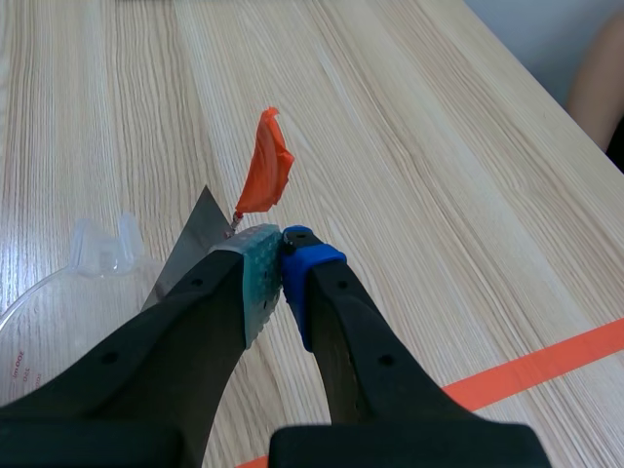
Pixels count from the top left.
Prompt: Please tell me whether pixel 490,255 or pixel 478,38 is farther from the camera. Reply in plain English.
Response: Of pixel 490,255 and pixel 478,38, the one with the larger depth is pixel 478,38.

Prompt: I'd like the distance from the camera to pixel 409,223. [centimetres] Reply in plain English.
Response: In camera coordinates, pixel 409,223 has a depth of 32.4 centimeters.

Prompt: How far off is pixel 370,70 from whoever took this picture? [centimetres] Reply in plain English.
Response: Measured from the camera, pixel 370,70 is 42.5 centimeters away.

Prompt: Report the depth value at pixel 136,255. [centimetres] Reply in plain English.
Response: Along the camera's viewing axis, pixel 136,255 is 28.1 centimeters out.

Prompt: How far off is pixel 41,167 from whoever took this picture? [centimetres] Reply in plain English.
Response: Pixel 41,167 appears at a camera distance of 31.1 centimeters.

Prompt: Compute the norm of the vector from pixel 370,70 to pixel 478,38. [centimetres] Reply in plain English.
Response: Taking depth into account, pixel 370,70 and pixel 478,38 are 17.4 centimeters apart.

Prompt: How far does pixel 93,372 lie from the point of view of this shot? [centimetres] Reply in plain English.
Response: Looking through the camera, pixel 93,372 is about 6.1 centimeters away.

